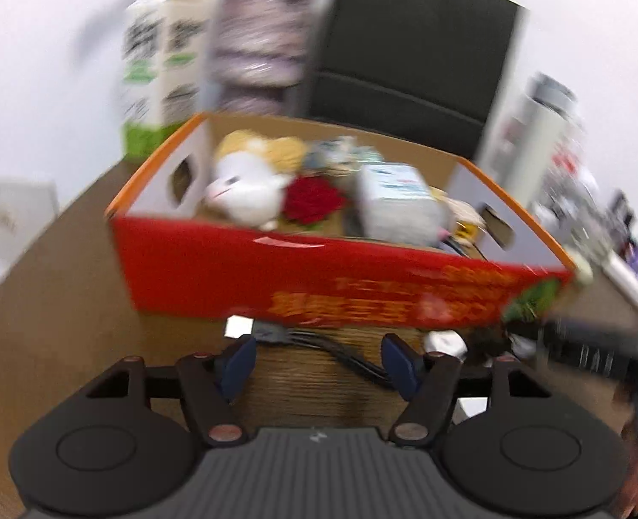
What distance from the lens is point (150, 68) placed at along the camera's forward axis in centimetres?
25.5

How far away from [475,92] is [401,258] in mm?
339

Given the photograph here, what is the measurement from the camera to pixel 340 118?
1.263 feet

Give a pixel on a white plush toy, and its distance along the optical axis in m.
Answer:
[246,190], 0.231 m

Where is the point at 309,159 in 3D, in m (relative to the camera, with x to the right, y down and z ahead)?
(-0.009, -0.089, 0.275)

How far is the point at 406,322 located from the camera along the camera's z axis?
0.20 metres

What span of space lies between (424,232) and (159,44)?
1.045ft

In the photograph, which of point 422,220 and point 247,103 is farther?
point 247,103

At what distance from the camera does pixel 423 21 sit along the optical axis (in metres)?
0.30

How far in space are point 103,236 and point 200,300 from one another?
0.423 feet

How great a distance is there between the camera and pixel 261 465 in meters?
0.05

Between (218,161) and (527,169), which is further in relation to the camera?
(527,169)

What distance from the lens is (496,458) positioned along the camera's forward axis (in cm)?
4.5

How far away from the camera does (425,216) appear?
0.25 meters

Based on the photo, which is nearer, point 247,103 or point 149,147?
point 149,147

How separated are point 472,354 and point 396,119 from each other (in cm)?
31.7

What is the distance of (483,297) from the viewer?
19.0 centimetres

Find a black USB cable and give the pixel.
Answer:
(360, 365)

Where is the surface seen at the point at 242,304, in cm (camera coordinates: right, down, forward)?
(-4.2, 2.5, 17.0)
